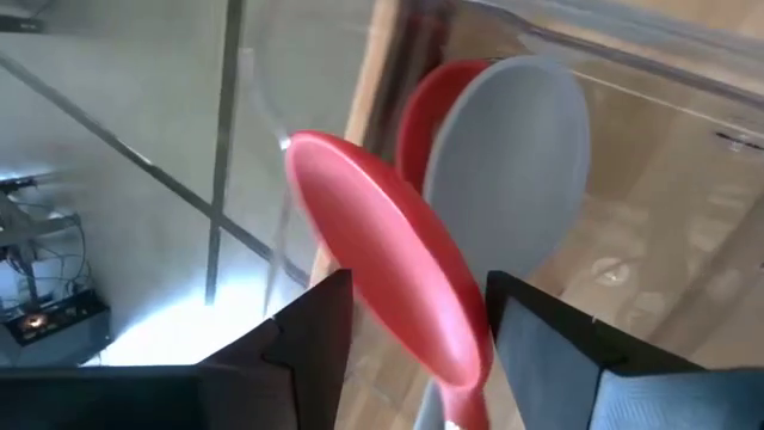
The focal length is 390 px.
[request] If you cropped rows off the top of the photo one at a time, which of the red utensil near (382, 263) or the grey spoon near (513, 155) would disappear first?
[reply] the grey spoon
[request] Pushing the grey spoon near (513, 155) from its right side in the image, would it travel toward the edge or the middle of the photo?
[reply] the middle
[request] If the grey spoon near (513, 155) were knocked directly away from the red utensil near (382, 263), would it slide toward the left or right edge of the picture?
[reply] right
[request] If pixels are streamed from the bottom row upward, does the grey spoon near (513, 155) arrive before the red utensil near (382, 263)?
[reply] no
